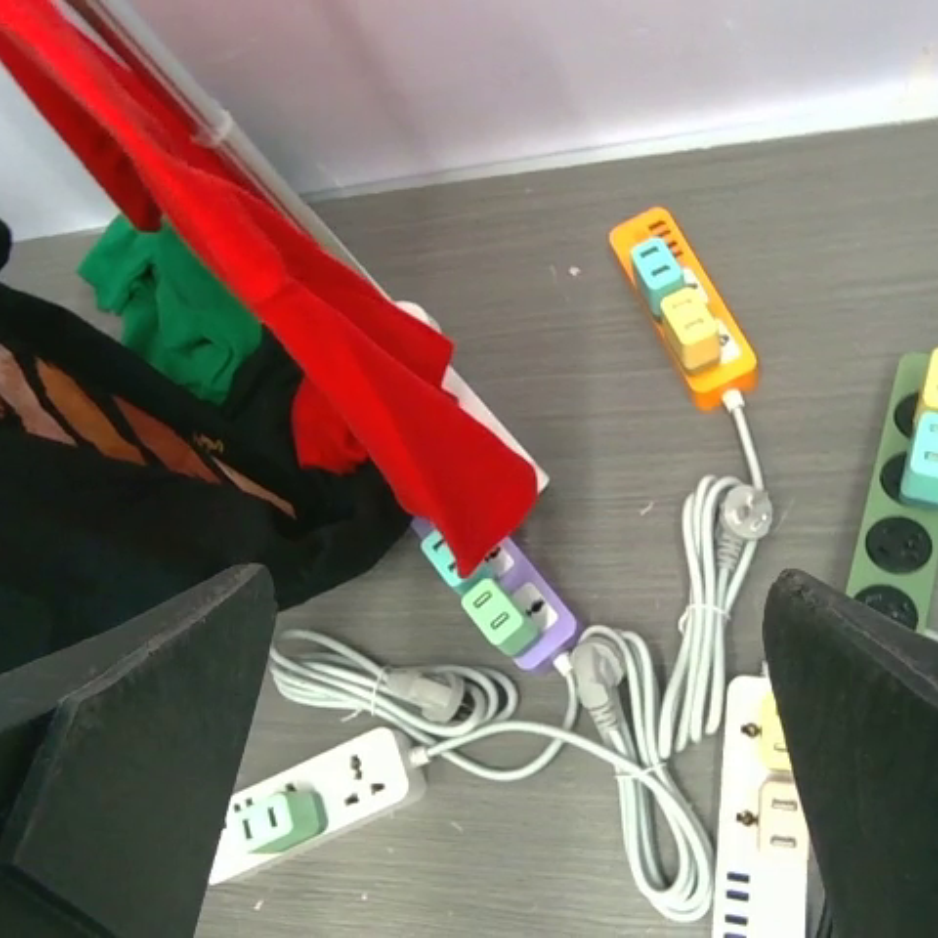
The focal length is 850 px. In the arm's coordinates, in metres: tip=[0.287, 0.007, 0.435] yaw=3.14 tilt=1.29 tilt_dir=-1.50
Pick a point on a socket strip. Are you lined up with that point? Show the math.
Socket strip: pixel (767, 845)
Going straight down, the gripper lands at: (705, 767)
Error right in the picture ≈ 0.033 m
Error up in the picture ≈ -0.045 m
Picture right, in the arm's axes = (cos(yaw), sin(yaw)) = (cos(3.14), sin(3.14)) = (-1.000, 0.002)
Picture up, in the arm's axes = (-sin(yaw), cos(yaw)) = (-0.002, -1.000)
Move = error right * picture right + error up * picture up = 0.033 * (-1.000, 0.002) + (-0.045) * (-0.002, -1.000) = (-0.033, 0.045) m
Goal = tip + move = (0.287, 0.007) + (-0.033, 0.045) = (0.254, 0.052) m
Length of the move = sqrt((-0.033)^2 + 0.045^2) = 0.056 m
Lined up (within 0.02 m)? 0.056 >= 0.02, so no
